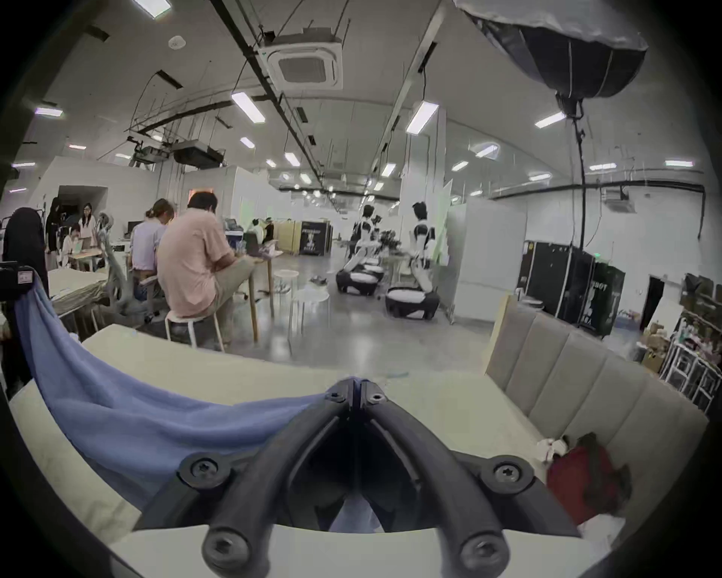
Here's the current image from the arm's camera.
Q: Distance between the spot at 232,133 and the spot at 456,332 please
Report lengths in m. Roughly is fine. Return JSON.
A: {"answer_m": 7.8}
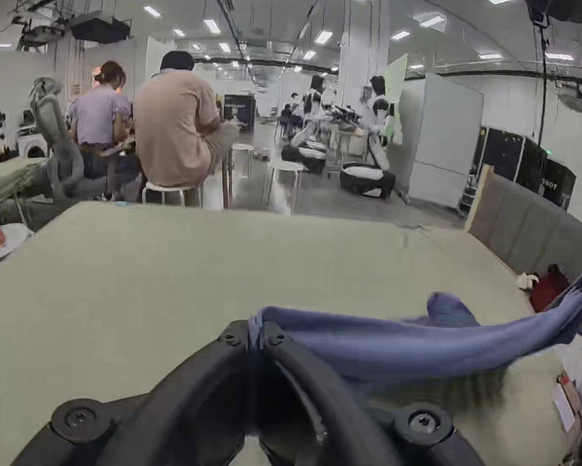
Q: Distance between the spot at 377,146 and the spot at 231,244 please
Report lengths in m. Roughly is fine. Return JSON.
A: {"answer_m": 2.7}
